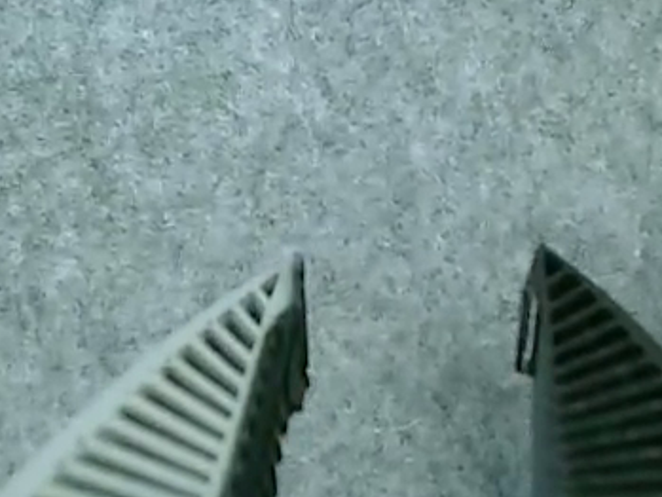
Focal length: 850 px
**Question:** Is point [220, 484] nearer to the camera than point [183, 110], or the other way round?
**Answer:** Point [220, 484].

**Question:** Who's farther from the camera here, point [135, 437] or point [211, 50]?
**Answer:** Point [211, 50].

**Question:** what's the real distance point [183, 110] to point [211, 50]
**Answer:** 1.7 centimeters.

